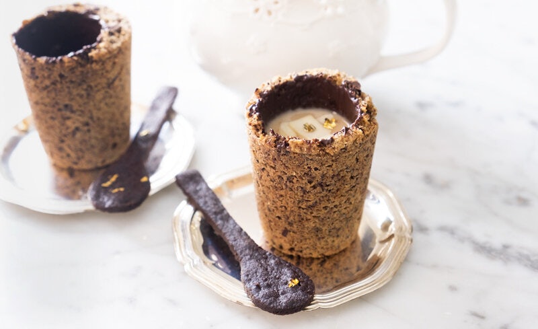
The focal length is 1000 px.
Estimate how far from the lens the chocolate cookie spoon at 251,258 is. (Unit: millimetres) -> About 421 millimetres.
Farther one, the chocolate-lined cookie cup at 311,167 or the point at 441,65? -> The point at 441,65.
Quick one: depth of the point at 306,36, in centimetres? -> About 46.0 centimetres.
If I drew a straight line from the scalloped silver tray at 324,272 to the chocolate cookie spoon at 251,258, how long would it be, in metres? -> About 0.032 metres.
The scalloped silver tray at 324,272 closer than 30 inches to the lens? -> Yes.
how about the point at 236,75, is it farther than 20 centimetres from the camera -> Yes.
